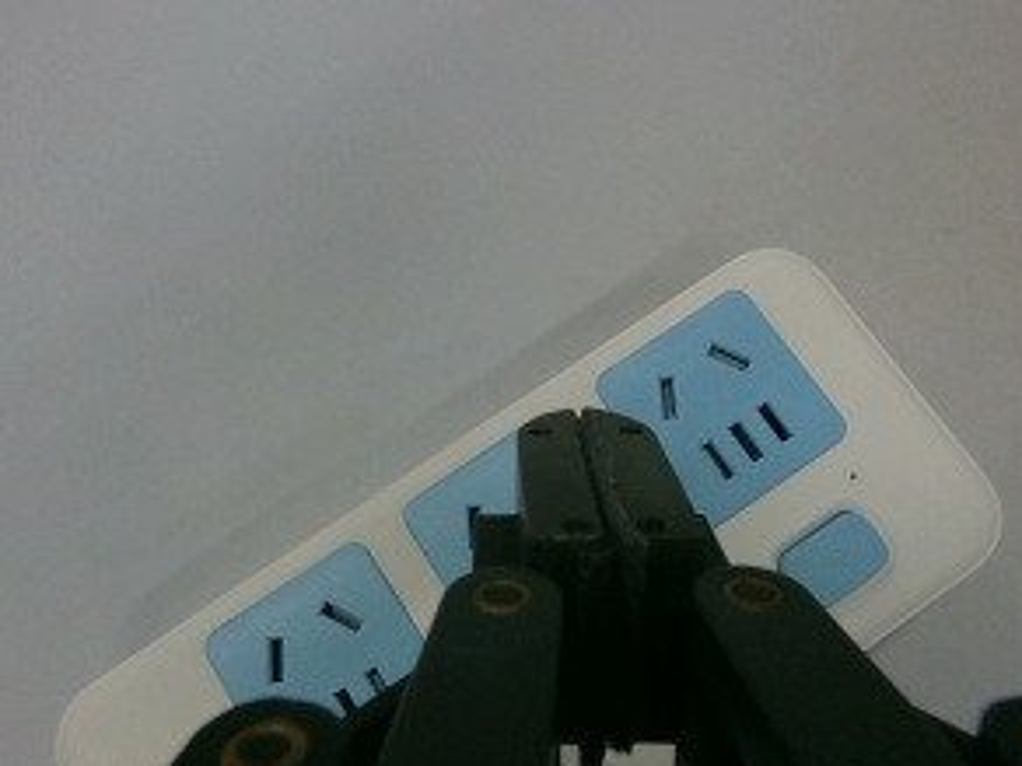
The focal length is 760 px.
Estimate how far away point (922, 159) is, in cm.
18.0
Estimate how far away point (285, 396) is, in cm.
17.3
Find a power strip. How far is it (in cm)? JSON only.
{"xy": [897, 435], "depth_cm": 13.6}
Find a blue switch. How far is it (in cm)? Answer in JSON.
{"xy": [834, 561], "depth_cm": 13.2}
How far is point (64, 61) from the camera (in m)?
0.19
